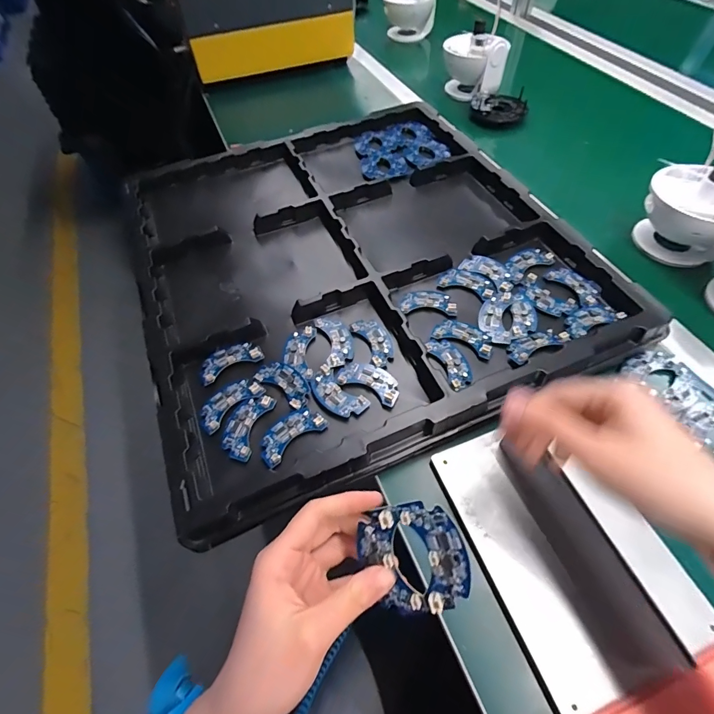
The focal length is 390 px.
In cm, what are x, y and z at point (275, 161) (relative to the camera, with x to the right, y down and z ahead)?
(-13.0, -31.4, 62.7)

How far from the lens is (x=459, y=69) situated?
0.742 meters

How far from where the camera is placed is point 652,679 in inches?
9.87

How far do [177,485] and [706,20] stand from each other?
5.545 feet

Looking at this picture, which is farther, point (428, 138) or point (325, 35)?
point (325, 35)

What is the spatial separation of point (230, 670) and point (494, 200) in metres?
0.577

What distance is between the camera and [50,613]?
100.1cm

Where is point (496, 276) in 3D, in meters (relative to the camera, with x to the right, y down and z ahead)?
(0.162, -0.094, 0.453)

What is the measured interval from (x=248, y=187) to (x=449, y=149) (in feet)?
1.035

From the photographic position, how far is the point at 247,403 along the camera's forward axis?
0.377 m

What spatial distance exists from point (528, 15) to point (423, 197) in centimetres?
85.7

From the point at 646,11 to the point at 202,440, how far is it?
1742 mm

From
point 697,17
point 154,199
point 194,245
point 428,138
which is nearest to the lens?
point 194,245

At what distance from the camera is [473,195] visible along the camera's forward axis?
1.820 ft

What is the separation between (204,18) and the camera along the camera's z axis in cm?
70.8

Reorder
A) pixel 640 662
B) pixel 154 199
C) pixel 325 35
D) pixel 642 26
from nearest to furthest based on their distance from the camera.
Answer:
pixel 640 662 < pixel 154 199 < pixel 325 35 < pixel 642 26

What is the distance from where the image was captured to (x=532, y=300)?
1.424 feet

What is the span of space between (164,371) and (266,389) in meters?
0.101

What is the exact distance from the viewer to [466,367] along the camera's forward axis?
0.389 meters

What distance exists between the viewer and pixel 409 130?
650mm

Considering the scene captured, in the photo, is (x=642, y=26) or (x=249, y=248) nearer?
(x=249, y=248)

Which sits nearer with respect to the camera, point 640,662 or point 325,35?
point 640,662

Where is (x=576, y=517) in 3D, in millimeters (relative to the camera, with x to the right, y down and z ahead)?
(163, 119, 289)
